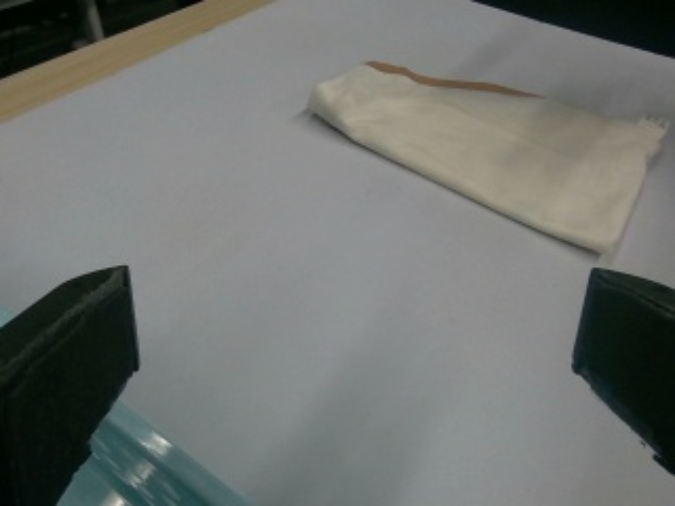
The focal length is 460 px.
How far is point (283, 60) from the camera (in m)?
0.42
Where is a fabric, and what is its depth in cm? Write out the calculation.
Position in the image: (545, 161)
Endpoints: (344, 73), (638, 191)
Apparent size = √((638 − 344)² + (191 − 73)²) = 317 px
True size ≈ 22.6 cm
Depth = focal length × true size / apparent size = 460 × 22.6 / 317 = 32.8 cm
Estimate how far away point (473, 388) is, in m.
0.22
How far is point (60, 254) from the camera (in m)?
0.26
